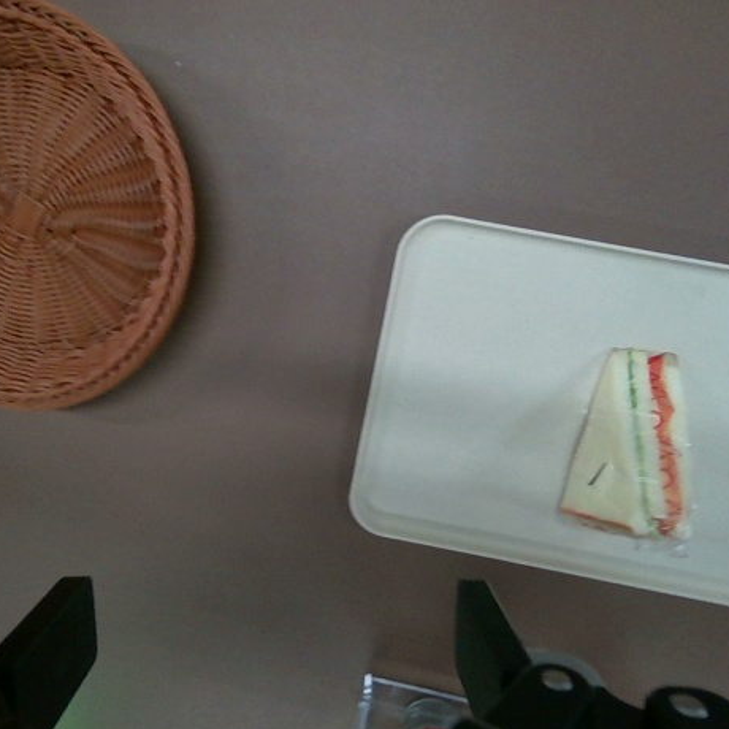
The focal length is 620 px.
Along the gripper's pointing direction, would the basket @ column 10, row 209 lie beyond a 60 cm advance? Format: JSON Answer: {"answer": false}
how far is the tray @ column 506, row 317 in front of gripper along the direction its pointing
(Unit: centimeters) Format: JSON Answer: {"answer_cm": 32}
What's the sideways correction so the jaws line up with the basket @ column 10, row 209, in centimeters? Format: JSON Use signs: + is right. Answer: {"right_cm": -24}
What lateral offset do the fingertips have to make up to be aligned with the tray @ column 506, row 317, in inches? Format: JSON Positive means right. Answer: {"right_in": 6}
